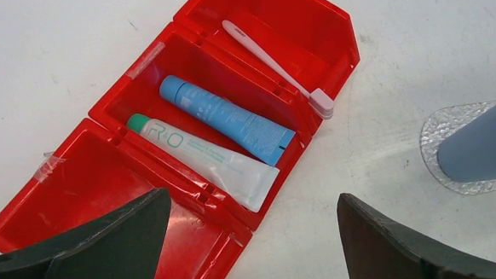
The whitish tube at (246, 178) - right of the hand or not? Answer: nope
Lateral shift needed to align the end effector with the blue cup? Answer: 22.5 cm to the right
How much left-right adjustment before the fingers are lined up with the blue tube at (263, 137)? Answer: 0.3 cm to the right
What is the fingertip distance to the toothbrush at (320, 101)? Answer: 20.8 cm
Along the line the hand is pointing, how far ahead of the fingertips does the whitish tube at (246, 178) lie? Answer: 10.8 cm
